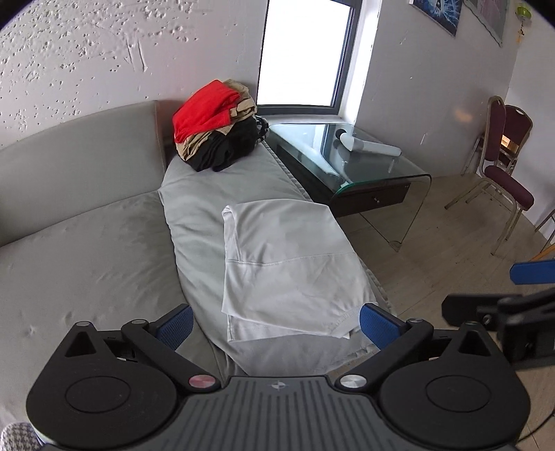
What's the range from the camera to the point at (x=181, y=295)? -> 0.428 m
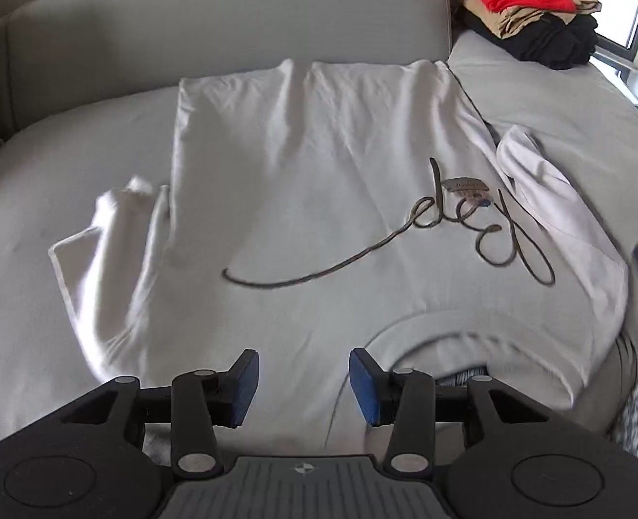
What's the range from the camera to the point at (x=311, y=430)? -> 0.151 m
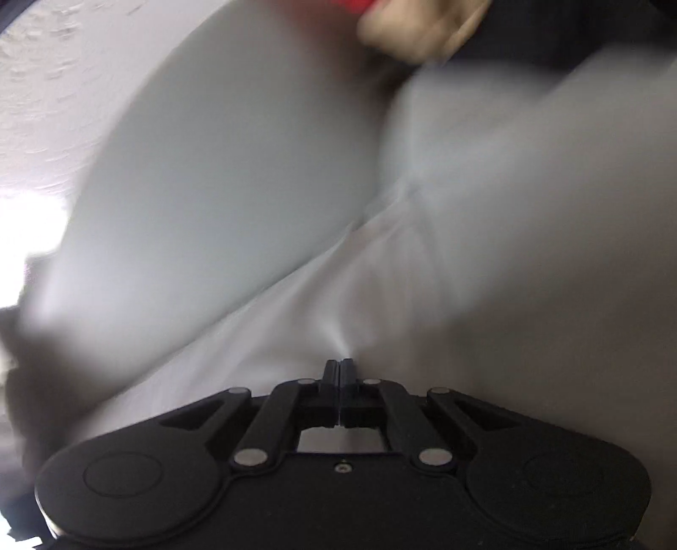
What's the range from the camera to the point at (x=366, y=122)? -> 0.213 m
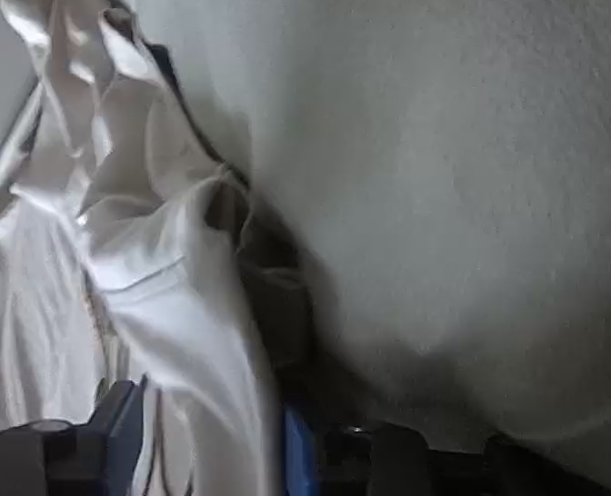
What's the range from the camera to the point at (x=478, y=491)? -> 0.085 m
